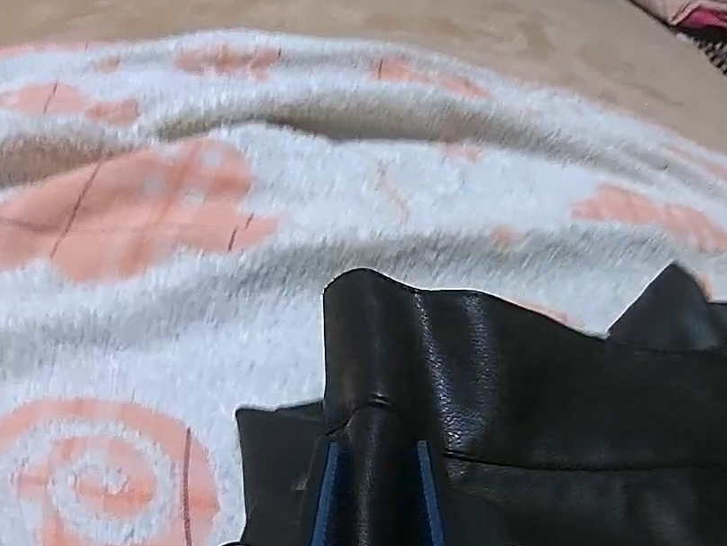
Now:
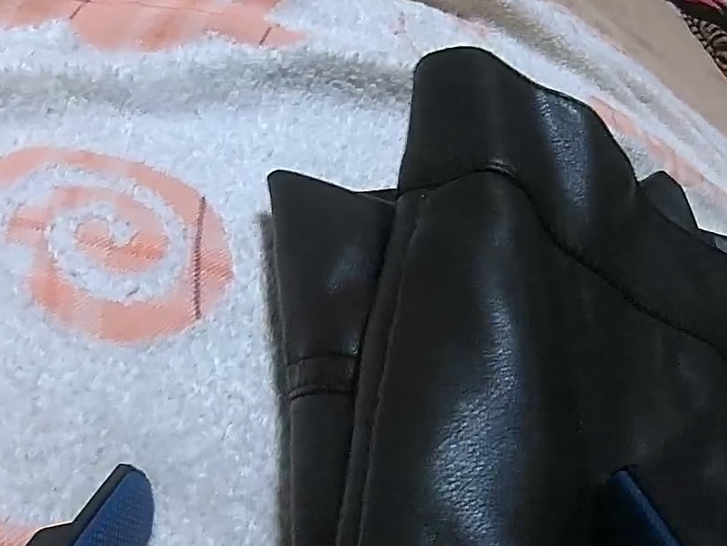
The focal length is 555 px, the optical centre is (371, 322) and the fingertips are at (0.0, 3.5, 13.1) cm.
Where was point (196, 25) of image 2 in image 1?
[166, 243]
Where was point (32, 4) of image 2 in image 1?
[16, 246]
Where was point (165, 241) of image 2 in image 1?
[154, 482]
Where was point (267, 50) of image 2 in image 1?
[236, 257]
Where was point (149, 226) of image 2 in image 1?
[138, 470]
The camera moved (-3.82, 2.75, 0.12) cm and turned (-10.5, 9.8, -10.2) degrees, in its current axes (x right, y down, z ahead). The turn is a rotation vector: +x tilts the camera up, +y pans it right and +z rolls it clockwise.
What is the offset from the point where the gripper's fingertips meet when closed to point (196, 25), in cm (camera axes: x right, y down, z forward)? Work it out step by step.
In image 1: (166, 243)
Lens distortion: too large to triangulate
Depth by eye: about 18.1 cm
Right of the camera: about -6.7 cm
Down from the camera: about -11.3 cm
From the fingertips = (right, down, depth) - fingertips = (-6.7, -11.3, 18.1) - (0.0, 3.5, 13.1) = (-6.7, -14.8, 5.0) cm
If I closed now, would that point be between the fingertips? no
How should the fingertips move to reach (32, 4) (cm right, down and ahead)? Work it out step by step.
In image 1: (16, 246)
Lens distortion: too large to triangulate
Depth by eye: about 14.9 cm
Right of the camera: about -12.4 cm
Down from the camera: about -11.6 cm
From the fingertips = (right, down, depth) - fingertips = (-12.4, -11.6, 14.9) - (0.0, 3.5, 13.1) = (-12.4, -15.1, 1.8) cm
If I closed now, would that point be between the fingertips? no
